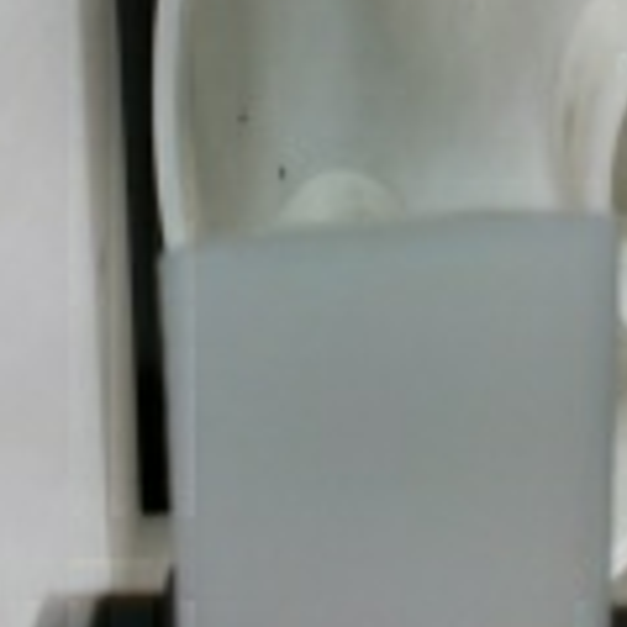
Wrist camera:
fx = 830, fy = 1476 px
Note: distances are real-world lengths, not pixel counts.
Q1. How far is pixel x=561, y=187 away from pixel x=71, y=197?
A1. 0.081 metres

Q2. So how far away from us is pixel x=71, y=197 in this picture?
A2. 0.122 metres

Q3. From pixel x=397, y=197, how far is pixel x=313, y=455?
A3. 0.073 metres

